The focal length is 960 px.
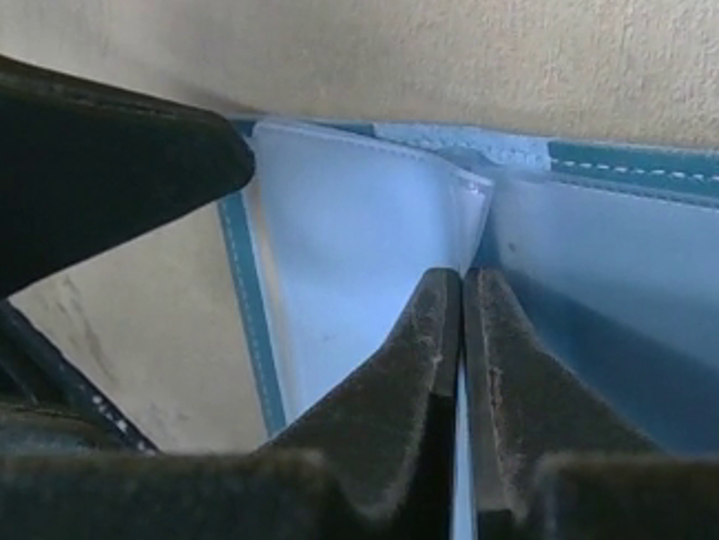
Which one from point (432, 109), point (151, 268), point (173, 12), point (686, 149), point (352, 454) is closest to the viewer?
point (352, 454)

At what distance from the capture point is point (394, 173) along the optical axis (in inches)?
6.56

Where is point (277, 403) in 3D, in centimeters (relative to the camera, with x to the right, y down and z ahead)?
(-1.9, 3.1, 23.5)

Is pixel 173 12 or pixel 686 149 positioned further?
pixel 173 12

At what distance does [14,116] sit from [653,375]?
114 millimetres

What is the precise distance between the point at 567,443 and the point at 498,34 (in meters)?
0.079

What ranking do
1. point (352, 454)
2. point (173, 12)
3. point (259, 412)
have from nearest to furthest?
point (352, 454) → point (173, 12) → point (259, 412)

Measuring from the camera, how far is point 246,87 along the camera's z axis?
0.665 feet

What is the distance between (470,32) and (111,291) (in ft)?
0.608

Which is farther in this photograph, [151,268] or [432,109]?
[151,268]

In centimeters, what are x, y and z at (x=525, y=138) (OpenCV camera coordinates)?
(2.5, -2.0, 14.4)

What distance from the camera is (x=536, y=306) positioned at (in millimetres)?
152

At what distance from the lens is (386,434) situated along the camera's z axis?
0.084m

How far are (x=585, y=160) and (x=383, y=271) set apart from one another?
2.20 inches

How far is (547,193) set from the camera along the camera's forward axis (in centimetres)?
14.2

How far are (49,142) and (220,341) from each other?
92 millimetres

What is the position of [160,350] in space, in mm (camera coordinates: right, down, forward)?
(-56, 23, 288)

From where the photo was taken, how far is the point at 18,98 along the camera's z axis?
0.168 m

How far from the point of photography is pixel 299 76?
187 millimetres

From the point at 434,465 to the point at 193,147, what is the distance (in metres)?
0.109

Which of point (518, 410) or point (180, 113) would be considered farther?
point (180, 113)

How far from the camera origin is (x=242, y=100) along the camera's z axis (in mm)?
206

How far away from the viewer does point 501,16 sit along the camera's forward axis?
0.140 metres
